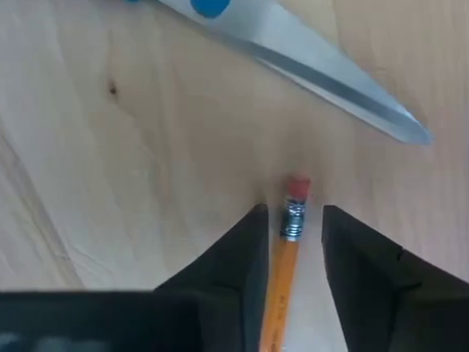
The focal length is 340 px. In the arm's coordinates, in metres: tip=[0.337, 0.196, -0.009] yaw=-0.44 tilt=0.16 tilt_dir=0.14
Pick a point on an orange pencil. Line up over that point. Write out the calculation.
Orange pencil: pixel (281, 284)
Spot straight below the gripper: (304, 223)
Error right in the image ≈ -0.007 m
Error up in the image ≈ -0.022 m
Image right, in the arm's axes = (cos(yaw), sin(yaw)) = (cos(-0.44), sin(-0.44)) = (0.905, -0.426)
Image up, in the arm's axes = (-sin(yaw), cos(yaw)) = (0.426, 0.905)
Move = error right · image right + error up · image up = -0.007 · (0.905, -0.426) + (-0.022) · (0.426, 0.905) = (-0.016, -0.017) m
New position = tip + move = (0.337, 0.196) + (-0.016, -0.017) = (0.321, 0.179) m
Distance to move = √((-0.016)² + (-0.017)²) = 0.023 m
Lined up to begin with (within 0.02 m)? 0.023 ≥ 0.02, so no
